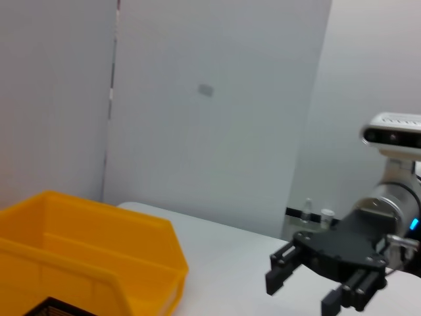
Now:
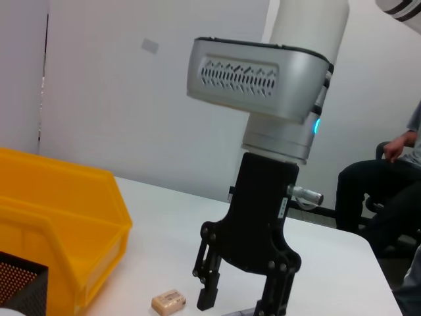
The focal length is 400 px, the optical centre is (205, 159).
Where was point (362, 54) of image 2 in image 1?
out of view
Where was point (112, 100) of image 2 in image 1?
[170, 140]
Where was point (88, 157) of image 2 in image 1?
[148, 192]
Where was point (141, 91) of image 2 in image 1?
[197, 131]
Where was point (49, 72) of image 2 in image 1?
[114, 115]
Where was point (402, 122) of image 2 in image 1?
out of view
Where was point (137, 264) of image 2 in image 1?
[193, 306]
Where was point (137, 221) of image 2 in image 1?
[193, 260]
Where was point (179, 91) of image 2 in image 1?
[233, 131]
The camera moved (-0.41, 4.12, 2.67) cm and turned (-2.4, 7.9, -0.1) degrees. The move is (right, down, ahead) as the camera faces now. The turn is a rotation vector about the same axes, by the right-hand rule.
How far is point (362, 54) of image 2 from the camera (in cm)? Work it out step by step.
Same point in image 1: out of view, so can't triangulate
Estimated depth ≈ 254.4 cm
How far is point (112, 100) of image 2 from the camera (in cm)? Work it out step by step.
Same point in image 1: (170, 140)
Lens distortion: small
With the camera's turn undone = (170, 140) rotated by (2.4, -7.9, 0.1) degrees = (113, 122)
Disparity in y = 122 − 100 = 22 px
Pixels from centre = 122 − 159 = -37 px
Depth = (focal length × move down − pixels from centre × move ahead) / disparity = (400 × 4.12 − (-37) × 2.67) / 22 = (1648 − (-98.79)) / 22 = 1746.79 / 22 = 79.4 cm
